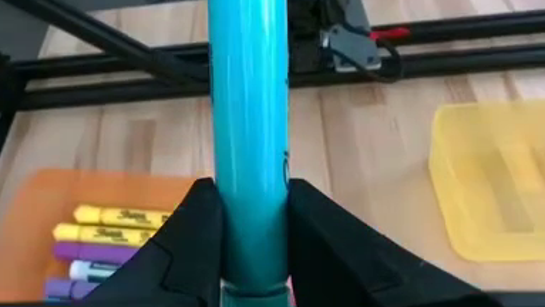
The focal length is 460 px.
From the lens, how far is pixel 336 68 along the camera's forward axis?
0.524 m

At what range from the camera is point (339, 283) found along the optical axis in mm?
75

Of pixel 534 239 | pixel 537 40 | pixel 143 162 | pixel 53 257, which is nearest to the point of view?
pixel 534 239

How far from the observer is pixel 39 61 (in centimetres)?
56.5

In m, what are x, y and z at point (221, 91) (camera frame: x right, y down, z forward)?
(-0.011, -0.013, 0.092)

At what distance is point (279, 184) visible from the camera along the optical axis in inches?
3.73

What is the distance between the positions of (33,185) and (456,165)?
41.4 centimetres

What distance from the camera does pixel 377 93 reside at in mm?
532

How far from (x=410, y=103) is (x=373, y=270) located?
47.6cm

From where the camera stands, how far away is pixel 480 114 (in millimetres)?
446

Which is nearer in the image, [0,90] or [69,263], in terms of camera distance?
[69,263]

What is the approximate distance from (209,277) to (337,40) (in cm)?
47.1

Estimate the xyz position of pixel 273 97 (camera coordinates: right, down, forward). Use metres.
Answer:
(0.000, -0.011, 0.093)

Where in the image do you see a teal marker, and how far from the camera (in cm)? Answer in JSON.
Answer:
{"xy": [245, 58], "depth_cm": 9.0}

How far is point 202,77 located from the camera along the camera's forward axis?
0.520 metres

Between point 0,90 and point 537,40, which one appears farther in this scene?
point 537,40

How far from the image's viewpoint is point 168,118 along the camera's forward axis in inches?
20.63

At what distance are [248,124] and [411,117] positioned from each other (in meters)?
0.446
